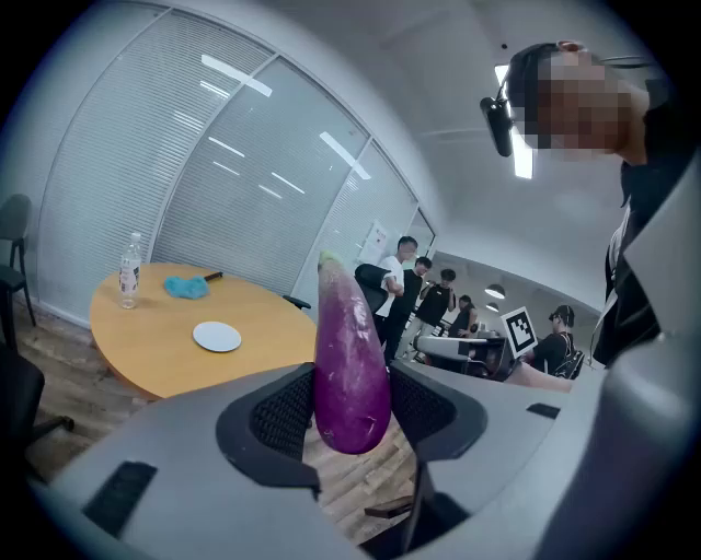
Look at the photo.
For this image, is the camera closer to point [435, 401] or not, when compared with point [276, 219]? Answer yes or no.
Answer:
yes
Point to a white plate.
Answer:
[218, 337]
